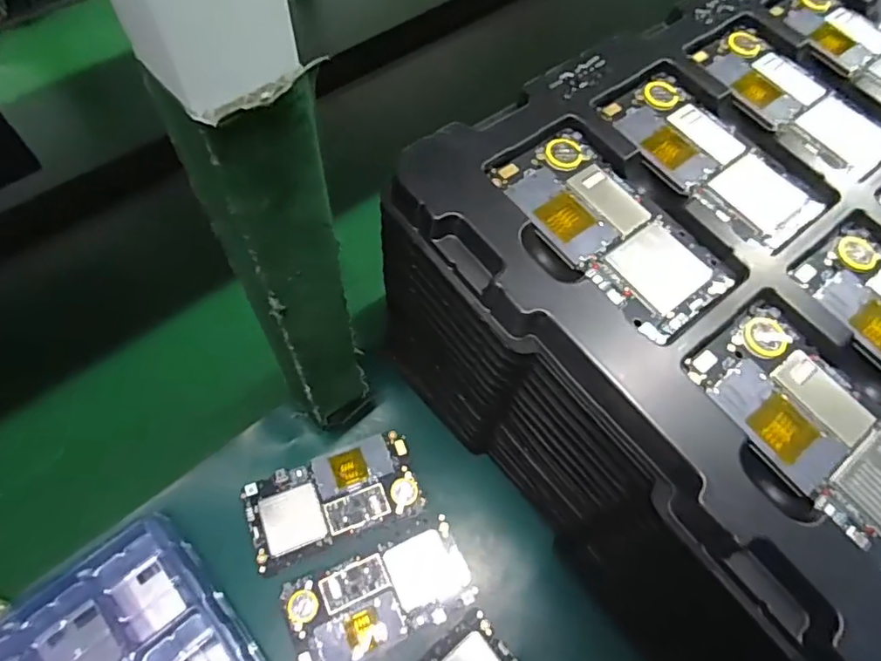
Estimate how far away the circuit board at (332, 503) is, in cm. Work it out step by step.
Endpoints: (249, 533), (411, 467)
True size: about 12.8 cm
Size in pixels = sqrt((411 - 249)^2 + (533 - 467)^2) = 175 px
Focal length: about 570 px
Depth = focal length * true size / size in pixels = 570 * 12.8 / 175 = 41.7 cm
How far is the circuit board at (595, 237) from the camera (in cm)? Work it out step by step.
Endpoints: (523, 152), (699, 314)
True size: about 12.4 cm
Size in pixels = sqrt((699 - 523)^2 + (314 - 152)^2) = 239 px
Depth = focal length * true size / size in pixels = 570 * 12.4 / 239 = 29.6 cm
